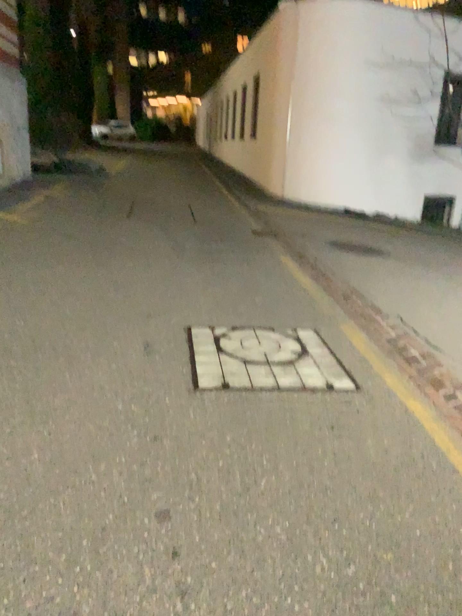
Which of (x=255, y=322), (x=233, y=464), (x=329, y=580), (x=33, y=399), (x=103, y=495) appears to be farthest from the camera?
(x=255, y=322)

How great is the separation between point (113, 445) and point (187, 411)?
533 mm

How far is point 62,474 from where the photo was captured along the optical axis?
95.1 inches

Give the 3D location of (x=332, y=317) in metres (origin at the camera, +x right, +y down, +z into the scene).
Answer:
(0.95, 0.15, 4.77)

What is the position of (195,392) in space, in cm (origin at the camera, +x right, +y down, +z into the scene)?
(-22, 58, 328)

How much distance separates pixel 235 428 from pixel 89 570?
119cm

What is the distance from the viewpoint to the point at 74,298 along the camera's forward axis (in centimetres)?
476

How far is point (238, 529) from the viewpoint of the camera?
2.16m

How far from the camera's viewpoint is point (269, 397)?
10.7 ft

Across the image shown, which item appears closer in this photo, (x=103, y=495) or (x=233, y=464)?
(x=103, y=495)

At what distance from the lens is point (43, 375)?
331cm

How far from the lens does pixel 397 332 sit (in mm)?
4492

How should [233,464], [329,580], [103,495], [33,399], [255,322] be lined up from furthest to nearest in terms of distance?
[255,322], [33,399], [233,464], [103,495], [329,580]

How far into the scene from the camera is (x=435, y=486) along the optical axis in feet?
8.36

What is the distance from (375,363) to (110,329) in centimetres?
209

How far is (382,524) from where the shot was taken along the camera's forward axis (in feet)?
7.41

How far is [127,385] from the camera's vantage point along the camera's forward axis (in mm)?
3295

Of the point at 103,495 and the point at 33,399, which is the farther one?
the point at 33,399

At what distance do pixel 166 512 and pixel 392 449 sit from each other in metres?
1.31

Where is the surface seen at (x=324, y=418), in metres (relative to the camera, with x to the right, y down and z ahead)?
(0.57, 0.70, 3.06)

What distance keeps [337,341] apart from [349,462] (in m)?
1.64

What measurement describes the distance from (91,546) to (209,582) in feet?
1.60
